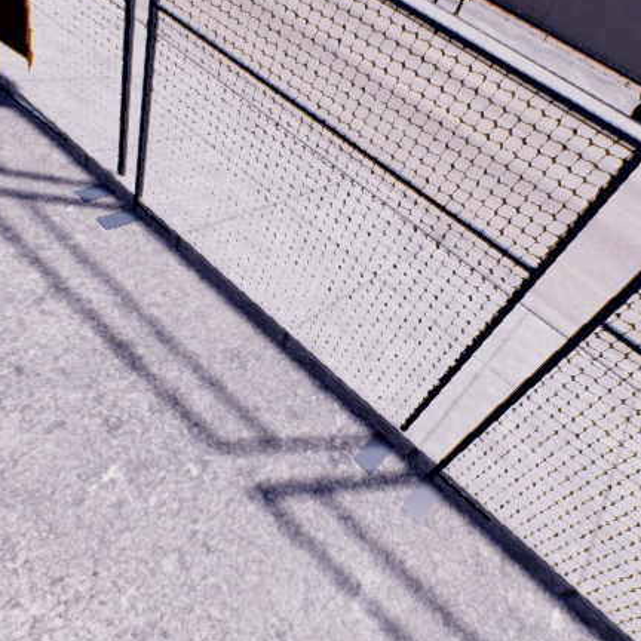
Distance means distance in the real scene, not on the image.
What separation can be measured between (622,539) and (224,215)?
13.1 feet

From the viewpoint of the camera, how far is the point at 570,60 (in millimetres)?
21128

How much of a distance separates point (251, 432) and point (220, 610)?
40.3 inches

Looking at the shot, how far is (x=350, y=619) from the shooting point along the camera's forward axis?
2.44m

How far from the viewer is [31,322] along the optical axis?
9.97 feet

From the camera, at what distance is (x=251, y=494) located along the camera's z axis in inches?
108

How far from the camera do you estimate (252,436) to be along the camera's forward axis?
3.00 m

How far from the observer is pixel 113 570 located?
2243 mm

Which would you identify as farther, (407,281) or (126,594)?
(407,281)

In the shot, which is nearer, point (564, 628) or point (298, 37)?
point (564, 628)

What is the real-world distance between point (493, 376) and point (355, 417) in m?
1.38

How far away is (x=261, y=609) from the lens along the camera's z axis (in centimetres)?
234

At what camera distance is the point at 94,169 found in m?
4.29

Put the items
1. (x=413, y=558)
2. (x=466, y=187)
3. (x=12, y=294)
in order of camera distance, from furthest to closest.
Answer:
(x=466, y=187) → (x=12, y=294) → (x=413, y=558)

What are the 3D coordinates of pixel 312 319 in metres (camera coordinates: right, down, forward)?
(-0.06, 0.00, 3.73)

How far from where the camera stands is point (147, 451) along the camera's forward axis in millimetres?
2705

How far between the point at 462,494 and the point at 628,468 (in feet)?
5.49

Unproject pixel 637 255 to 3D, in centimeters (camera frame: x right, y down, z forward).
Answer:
(524, -105, 789)

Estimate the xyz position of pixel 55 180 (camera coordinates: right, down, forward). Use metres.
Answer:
(-2.25, -1.18, 4.07)

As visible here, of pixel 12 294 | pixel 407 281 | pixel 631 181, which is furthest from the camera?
pixel 631 181

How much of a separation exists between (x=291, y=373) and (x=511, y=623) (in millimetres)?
2065

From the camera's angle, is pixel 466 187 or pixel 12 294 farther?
pixel 466 187

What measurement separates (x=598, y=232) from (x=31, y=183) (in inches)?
321
